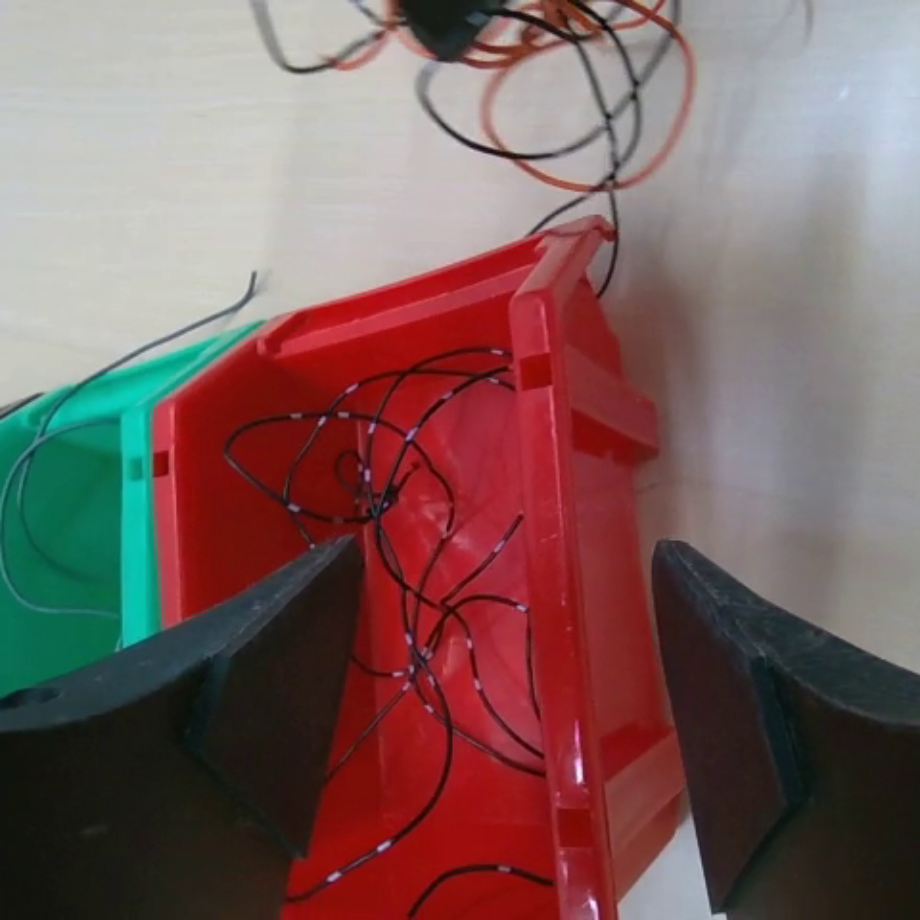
How far is the red box located at 552,449 in front of your fingers, counting only the direction they point?
(A) 4 cm
(B) 2 cm
(C) 10 cm
(B) 2 cm

The red box located at 552,449 sideways from the fingers: how far in centimetres? A rough figure will do.
1 cm to the right

